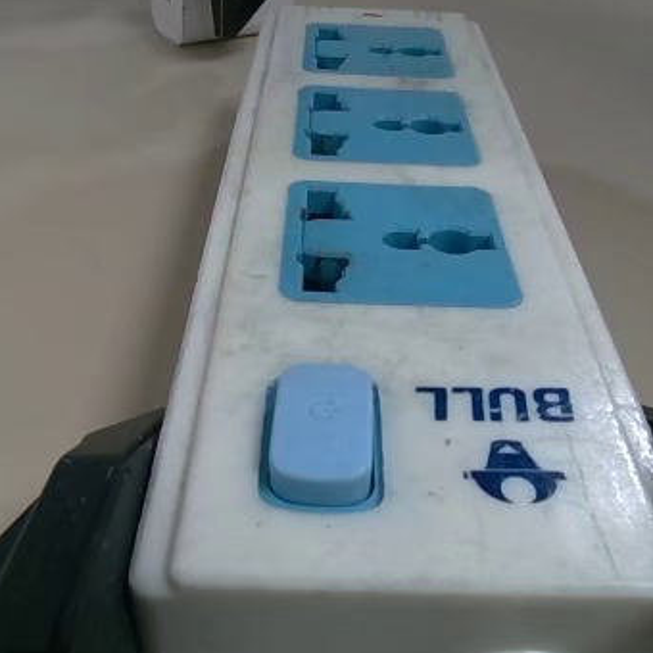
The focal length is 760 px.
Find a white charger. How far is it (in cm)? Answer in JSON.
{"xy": [417, 529], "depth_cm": 7.5}
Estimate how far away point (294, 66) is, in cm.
16.6
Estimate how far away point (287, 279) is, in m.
0.104
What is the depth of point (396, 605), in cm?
7.1
